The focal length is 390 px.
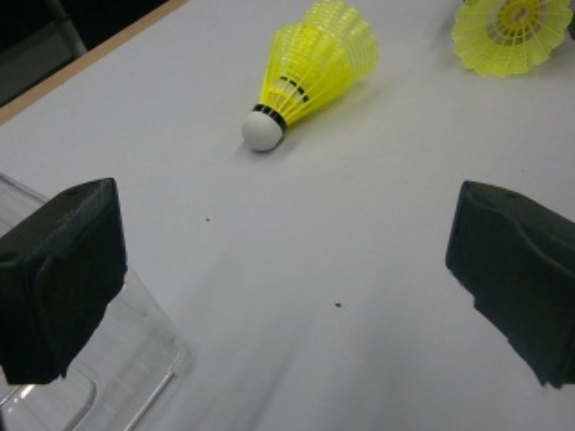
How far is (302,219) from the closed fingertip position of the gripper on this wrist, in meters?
0.111

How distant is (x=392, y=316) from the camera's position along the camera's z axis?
0.170 metres

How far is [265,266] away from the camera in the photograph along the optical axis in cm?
20.0

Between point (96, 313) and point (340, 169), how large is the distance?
18.2cm

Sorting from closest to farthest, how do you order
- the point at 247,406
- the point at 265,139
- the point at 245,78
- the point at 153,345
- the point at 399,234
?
the point at 247,406 → the point at 153,345 → the point at 399,234 → the point at 265,139 → the point at 245,78

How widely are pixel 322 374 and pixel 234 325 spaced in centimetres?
4.6

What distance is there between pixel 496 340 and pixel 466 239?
3.50 inches

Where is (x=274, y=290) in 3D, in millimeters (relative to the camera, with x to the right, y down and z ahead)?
(-7, 36, 189)

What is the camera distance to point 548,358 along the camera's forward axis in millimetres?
72

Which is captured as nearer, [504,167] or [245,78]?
[504,167]

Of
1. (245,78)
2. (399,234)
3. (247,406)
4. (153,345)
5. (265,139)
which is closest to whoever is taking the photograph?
(247,406)

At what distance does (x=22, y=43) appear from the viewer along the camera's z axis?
58.57 inches

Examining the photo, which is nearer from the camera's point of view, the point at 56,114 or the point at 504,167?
the point at 504,167

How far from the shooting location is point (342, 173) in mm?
239

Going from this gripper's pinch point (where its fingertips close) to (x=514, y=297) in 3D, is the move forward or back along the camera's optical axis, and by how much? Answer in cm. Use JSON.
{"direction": "back", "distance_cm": 2.9}

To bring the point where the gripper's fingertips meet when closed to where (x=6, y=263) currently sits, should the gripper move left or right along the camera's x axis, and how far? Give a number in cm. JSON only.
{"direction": "left", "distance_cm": 4.4}

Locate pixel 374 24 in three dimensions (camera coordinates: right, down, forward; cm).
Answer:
(8.2, -18.2, 37.6)

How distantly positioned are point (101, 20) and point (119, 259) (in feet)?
6.420

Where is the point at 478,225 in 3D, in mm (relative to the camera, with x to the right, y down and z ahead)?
(41, 2, 87)

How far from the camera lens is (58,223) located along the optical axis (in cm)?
7.3

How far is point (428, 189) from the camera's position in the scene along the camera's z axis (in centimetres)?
21.8

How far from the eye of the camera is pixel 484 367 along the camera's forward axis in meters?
0.151

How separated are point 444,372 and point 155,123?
0.277m

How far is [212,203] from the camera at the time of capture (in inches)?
9.40

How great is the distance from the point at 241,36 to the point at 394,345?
362 millimetres

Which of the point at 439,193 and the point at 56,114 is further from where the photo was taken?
the point at 56,114

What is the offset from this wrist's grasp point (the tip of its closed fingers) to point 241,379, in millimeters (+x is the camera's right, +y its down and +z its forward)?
(-16, 73, 54)
